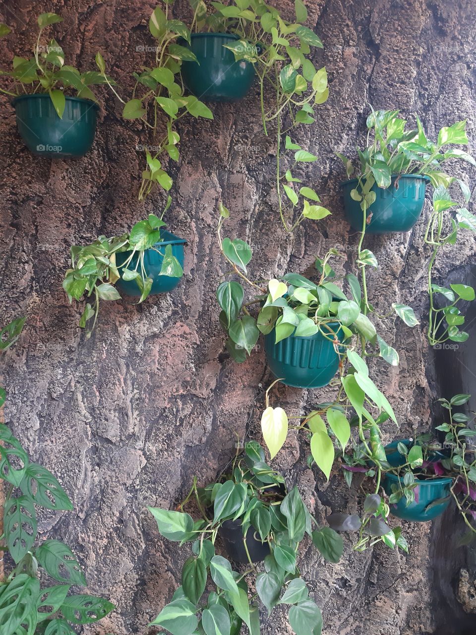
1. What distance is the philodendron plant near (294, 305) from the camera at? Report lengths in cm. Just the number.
128.8
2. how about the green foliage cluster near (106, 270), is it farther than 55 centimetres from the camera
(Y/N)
Y
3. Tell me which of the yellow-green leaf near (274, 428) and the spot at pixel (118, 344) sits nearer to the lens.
yellow-green leaf near (274, 428)
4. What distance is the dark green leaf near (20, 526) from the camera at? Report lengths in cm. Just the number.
127.0
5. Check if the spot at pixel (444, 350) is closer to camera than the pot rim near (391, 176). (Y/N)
N
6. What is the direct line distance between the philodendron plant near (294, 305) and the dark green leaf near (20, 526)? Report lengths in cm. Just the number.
75.1
